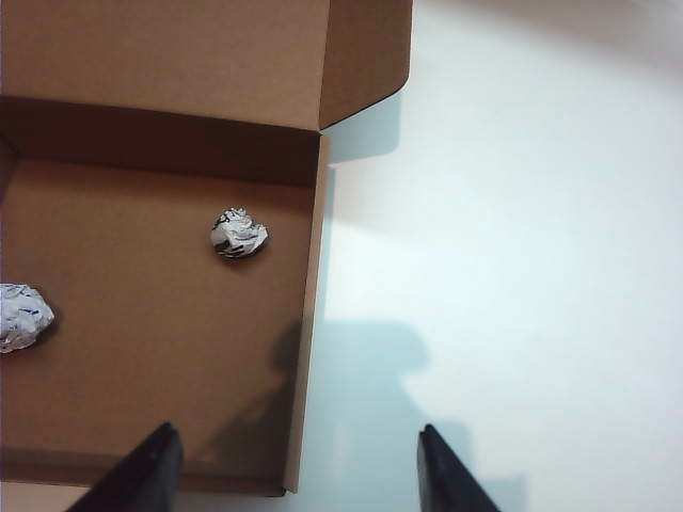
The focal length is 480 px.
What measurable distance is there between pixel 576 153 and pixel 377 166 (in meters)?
0.150

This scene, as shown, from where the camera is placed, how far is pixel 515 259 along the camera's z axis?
0.323m

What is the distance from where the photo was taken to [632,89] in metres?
0.386

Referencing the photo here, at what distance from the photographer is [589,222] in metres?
0.339

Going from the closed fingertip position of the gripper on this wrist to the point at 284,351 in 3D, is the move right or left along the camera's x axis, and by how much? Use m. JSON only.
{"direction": "left", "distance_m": 0.028}

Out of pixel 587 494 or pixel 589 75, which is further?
pixel 589 75

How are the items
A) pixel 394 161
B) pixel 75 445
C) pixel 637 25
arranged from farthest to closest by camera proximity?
pixel 637 25 → pixel 394 161 → pixel 75 445

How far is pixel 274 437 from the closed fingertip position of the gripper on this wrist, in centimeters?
18.7

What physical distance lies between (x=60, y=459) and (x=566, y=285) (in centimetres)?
31.4

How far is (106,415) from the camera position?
265 millimetres

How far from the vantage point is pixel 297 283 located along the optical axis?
0.991ft

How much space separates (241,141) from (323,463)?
190 mm

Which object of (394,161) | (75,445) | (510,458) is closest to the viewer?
(75,445)

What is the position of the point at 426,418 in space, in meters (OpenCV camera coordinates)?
(0.046, 0.095, 0.282)

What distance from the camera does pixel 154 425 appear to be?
26.6cm

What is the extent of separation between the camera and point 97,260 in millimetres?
296

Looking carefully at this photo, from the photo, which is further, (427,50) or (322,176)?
(427,50)

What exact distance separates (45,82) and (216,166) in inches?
3.99

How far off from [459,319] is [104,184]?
0.244 meters

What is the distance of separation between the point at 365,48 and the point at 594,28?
251mm

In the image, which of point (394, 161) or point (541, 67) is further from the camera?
point (541, 67)

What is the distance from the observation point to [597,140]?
36.5 cm

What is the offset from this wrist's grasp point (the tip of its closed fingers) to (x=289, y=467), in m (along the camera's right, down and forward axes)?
(-0.016, 0.054, 0.111)

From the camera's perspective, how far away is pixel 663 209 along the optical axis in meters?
0.349

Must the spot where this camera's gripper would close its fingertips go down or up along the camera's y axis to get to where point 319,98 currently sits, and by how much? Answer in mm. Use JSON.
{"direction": "up", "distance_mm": 127}

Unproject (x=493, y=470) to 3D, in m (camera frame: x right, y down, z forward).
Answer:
(0.082, 0.122, 0.275)

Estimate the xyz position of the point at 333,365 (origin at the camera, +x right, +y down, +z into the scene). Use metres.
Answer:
(-0.008, 0.066, 0.288)
